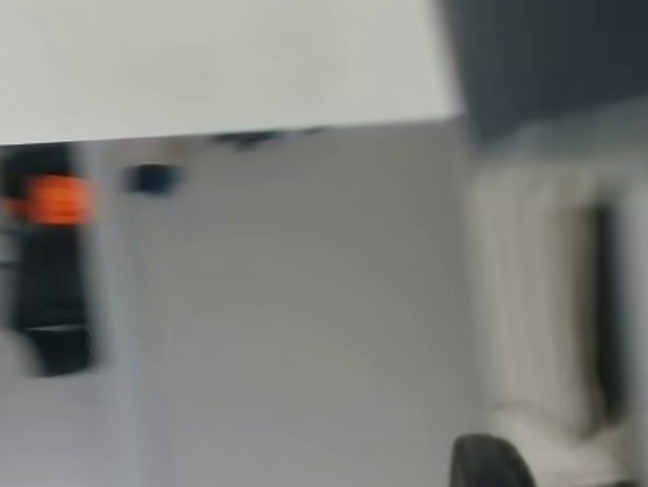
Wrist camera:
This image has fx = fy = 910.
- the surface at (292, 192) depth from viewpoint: 1.570 m.
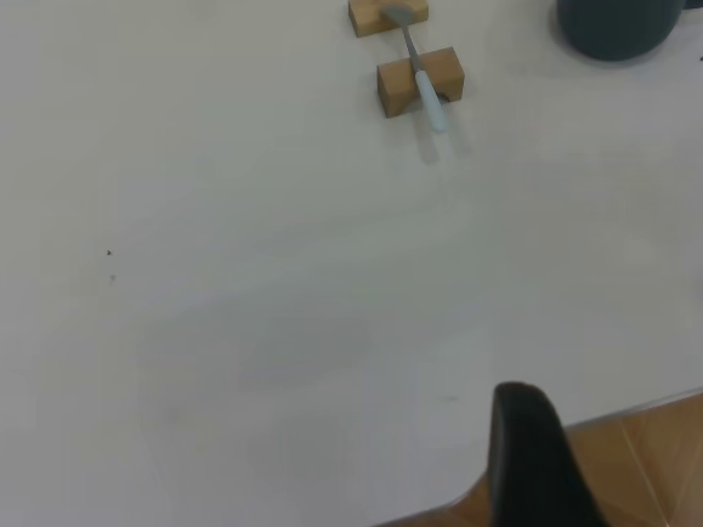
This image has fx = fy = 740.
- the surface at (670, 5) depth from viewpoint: 0.546 m.
